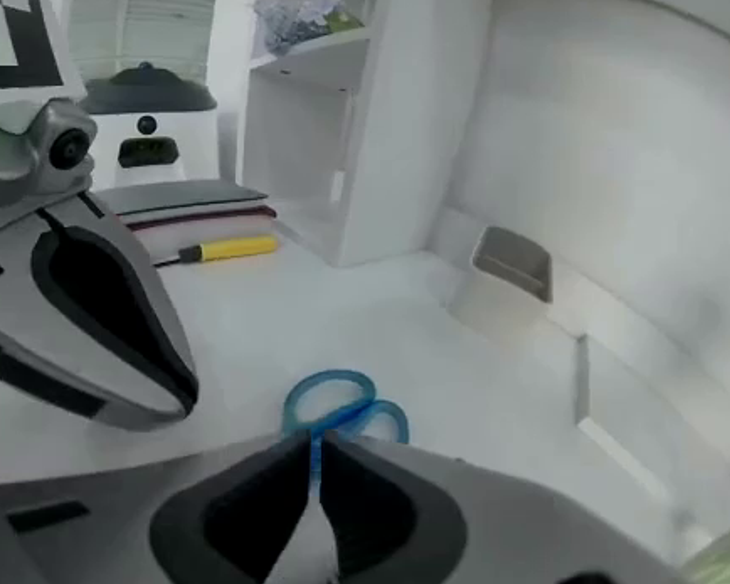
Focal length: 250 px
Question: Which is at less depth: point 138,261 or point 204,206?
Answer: Point 138,261.

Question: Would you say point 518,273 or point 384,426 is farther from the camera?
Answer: Point 518,273 is further.

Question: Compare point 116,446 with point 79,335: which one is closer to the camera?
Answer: Point 79,335.

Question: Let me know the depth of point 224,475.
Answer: The camera is 5.4 cm from point 224,475.

